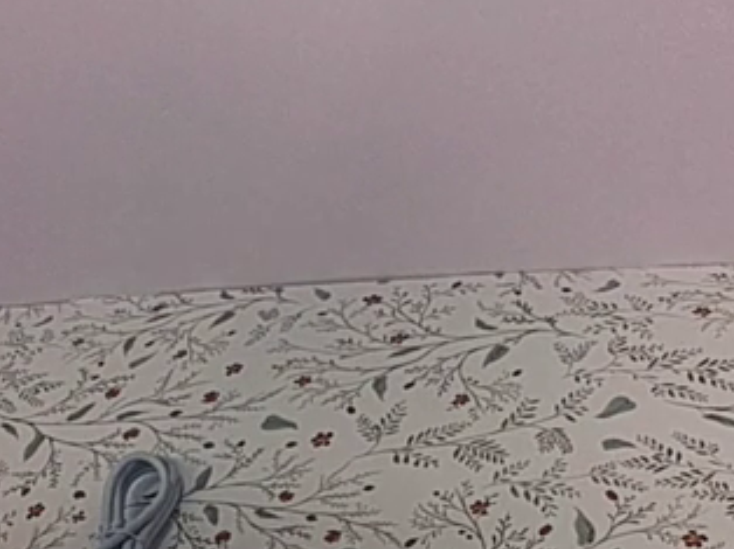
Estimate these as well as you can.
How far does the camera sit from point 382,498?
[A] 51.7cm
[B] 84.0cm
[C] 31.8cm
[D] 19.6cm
[A]
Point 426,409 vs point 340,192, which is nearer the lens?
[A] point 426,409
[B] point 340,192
[A]
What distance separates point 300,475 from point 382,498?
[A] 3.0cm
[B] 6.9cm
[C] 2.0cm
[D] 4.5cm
[B]
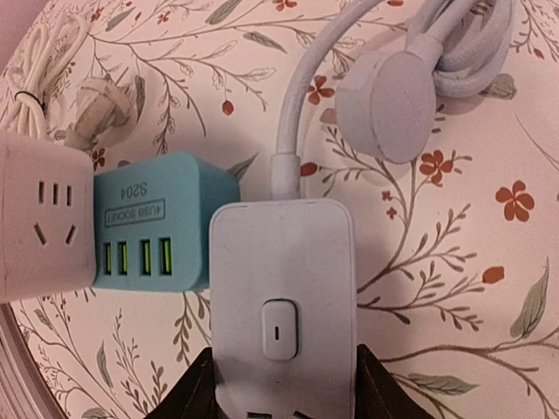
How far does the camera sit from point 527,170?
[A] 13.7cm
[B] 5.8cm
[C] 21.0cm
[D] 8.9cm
[D]
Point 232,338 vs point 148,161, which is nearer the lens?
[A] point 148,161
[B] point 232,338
[B]
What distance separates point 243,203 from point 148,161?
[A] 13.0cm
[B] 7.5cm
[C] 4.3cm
[C]
